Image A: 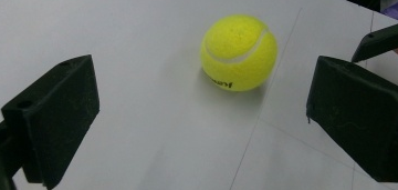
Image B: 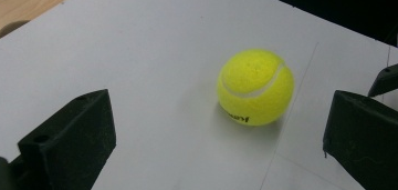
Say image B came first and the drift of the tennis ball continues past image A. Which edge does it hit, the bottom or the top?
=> the top
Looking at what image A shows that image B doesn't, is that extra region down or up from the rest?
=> down
